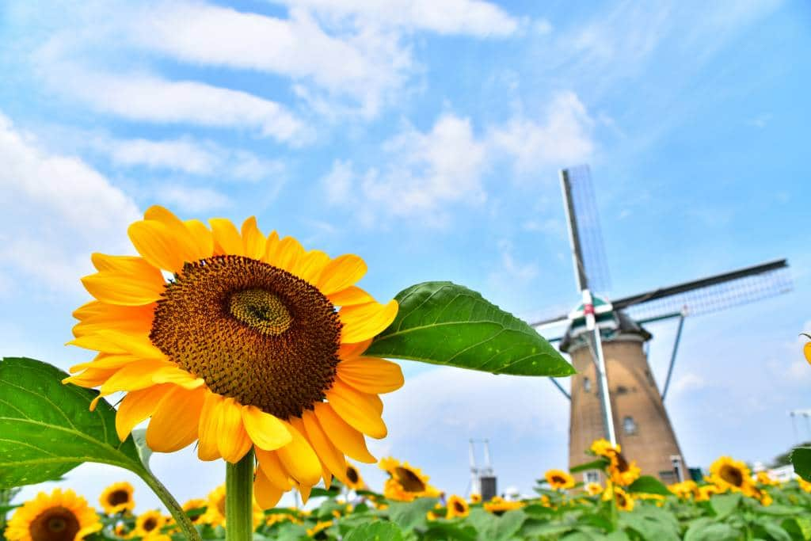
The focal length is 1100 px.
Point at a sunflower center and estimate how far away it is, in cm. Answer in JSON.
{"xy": [249, 333], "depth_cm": 61.4}
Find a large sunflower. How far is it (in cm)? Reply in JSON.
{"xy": [238, 348], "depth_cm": 60.4}
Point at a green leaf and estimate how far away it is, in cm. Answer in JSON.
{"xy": [465, 333], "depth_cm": 62.8}
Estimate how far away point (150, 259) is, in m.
0.64
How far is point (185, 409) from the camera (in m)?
0.58
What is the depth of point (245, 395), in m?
0.59
